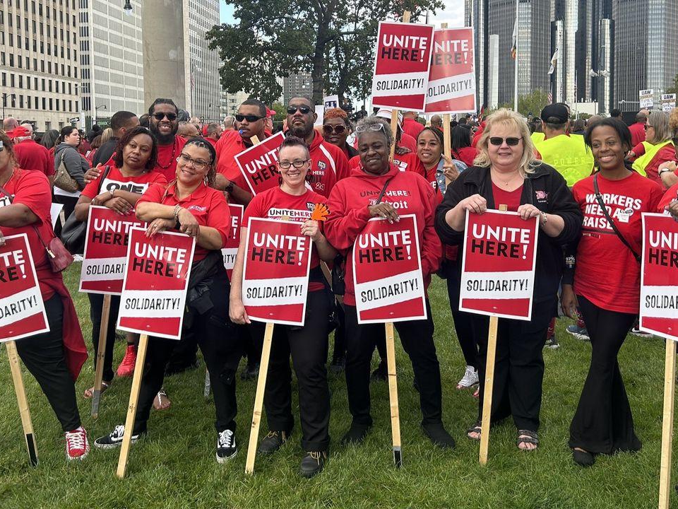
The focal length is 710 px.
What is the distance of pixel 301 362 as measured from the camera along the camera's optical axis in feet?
16.6

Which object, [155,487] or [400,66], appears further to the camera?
[400,66]

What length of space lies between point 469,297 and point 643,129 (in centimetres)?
956

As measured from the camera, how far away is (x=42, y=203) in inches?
199

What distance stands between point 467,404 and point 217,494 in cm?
255

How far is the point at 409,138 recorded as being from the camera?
8.83 meters

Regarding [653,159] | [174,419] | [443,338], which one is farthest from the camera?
[443,338]

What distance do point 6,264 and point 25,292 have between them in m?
0.23

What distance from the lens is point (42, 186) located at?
5071 millimetres

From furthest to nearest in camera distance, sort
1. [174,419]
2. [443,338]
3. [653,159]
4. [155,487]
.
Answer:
[443,338] > [653,159] > [174,419] > [155,487]

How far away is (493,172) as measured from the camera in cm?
517

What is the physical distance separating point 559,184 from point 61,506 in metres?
3.97

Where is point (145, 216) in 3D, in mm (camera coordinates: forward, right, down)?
(4980, -1371, -267)

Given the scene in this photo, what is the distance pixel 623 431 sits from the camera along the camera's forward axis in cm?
521

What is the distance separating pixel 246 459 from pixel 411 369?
104 inches

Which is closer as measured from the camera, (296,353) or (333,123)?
(296,353)

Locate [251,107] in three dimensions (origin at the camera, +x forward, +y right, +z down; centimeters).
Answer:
(652, -81, -136)

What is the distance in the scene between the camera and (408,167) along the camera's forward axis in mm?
6858

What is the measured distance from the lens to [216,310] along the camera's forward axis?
202 inches

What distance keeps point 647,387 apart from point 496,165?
9.60 feet

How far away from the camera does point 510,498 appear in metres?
4.56

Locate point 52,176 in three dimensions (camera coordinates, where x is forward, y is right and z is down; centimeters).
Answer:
(986, -402, -109)

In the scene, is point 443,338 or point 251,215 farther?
point 443,338
